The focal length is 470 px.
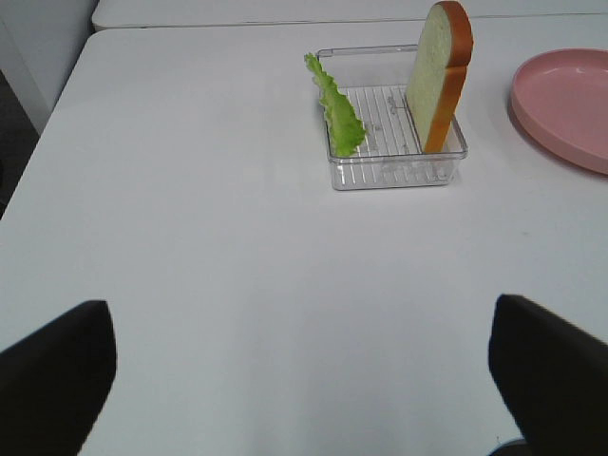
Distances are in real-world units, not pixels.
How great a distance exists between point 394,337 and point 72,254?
0.964 ft

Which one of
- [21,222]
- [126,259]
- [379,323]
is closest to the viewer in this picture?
[379,323]

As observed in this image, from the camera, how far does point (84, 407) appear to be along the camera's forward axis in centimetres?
10.5

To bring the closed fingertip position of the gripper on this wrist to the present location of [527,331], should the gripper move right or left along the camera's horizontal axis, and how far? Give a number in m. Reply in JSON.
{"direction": "right", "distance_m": 0.049}

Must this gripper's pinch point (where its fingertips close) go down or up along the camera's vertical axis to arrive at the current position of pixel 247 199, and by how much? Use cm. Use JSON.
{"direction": "up", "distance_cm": 3.9}

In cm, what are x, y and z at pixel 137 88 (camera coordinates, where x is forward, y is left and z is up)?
(59.1, 20.6, 14.8)

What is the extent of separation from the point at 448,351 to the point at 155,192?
313 millimetres

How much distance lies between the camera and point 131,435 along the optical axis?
329 mm

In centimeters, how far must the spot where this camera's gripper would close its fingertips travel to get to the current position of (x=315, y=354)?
25.8

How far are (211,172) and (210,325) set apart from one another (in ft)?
0.581

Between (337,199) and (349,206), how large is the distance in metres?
0.014

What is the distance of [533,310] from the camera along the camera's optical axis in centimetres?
10.7

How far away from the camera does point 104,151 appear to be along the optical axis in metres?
0.518

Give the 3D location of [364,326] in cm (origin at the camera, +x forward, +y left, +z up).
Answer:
(38.0, -5.0, -9.6)

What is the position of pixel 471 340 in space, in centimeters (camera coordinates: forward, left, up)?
(37.2, -13.4, -10.5)

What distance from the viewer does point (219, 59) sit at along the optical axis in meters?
0.633

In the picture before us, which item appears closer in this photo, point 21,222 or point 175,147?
point 21,222

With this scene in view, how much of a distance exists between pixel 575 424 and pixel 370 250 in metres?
0.341

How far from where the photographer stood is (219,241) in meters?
0.437

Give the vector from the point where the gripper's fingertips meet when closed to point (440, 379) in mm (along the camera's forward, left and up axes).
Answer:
(231, -103, -97)

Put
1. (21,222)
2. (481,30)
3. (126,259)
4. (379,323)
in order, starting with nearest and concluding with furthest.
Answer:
(379,323) < (126,259) < (21,222) < (481,30)

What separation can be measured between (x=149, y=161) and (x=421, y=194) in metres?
0.289

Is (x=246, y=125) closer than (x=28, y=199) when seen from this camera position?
No

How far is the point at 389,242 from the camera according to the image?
1.431 feet

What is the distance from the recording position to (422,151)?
509 mm

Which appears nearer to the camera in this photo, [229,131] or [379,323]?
[379,323]

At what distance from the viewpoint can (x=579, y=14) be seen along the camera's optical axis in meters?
0.695
